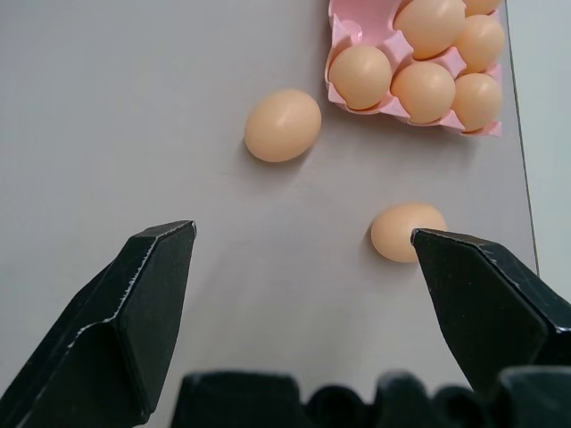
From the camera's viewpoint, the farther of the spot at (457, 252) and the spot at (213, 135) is the spot at (213, 135).
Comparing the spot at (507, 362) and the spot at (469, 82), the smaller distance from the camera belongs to the spot at (507, 362).
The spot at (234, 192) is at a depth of 8.2 inches.
